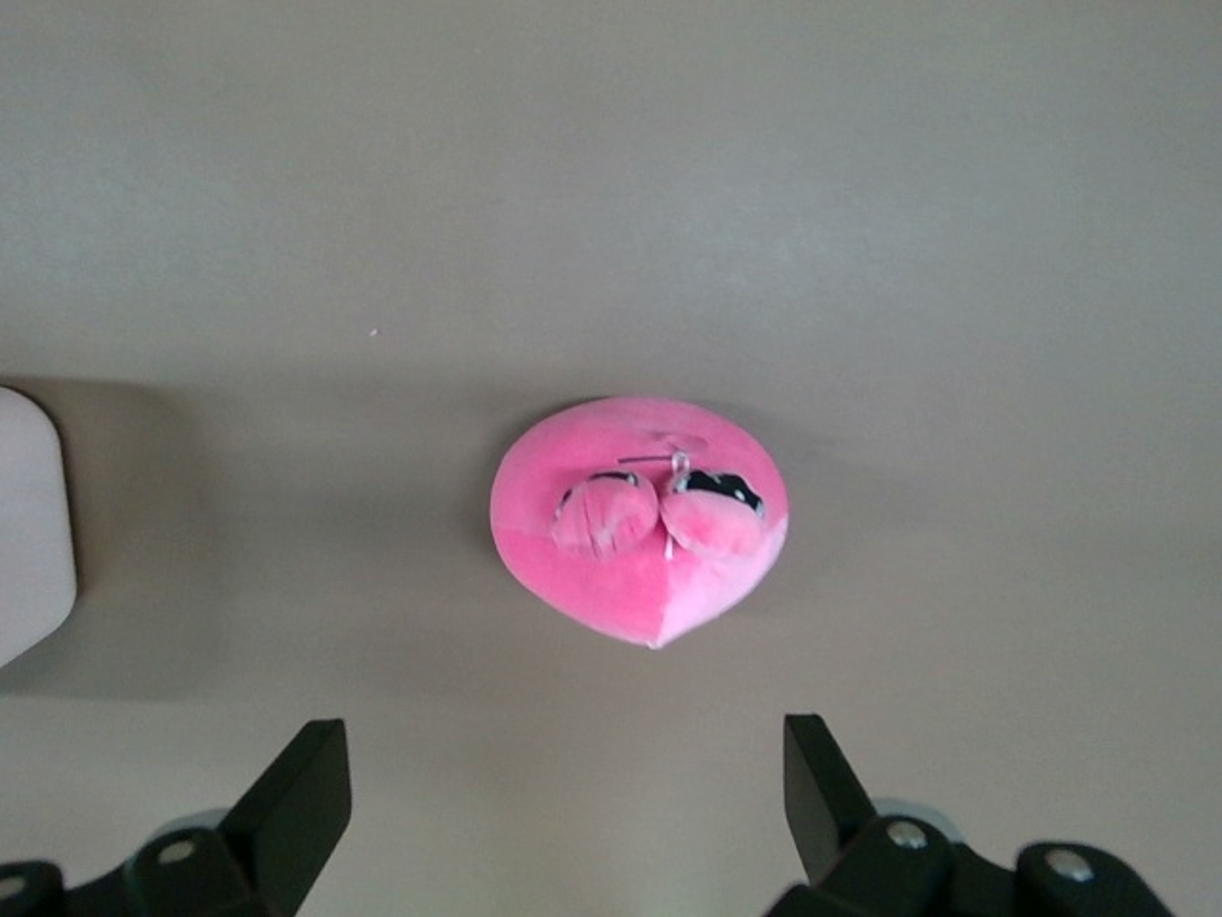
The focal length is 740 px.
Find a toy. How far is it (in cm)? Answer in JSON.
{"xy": [638, 522], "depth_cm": 36.5}
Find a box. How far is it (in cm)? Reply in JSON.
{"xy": [31, 518], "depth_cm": 50.2}
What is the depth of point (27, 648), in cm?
52.5
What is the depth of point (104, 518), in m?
0.56
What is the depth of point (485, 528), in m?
0.55
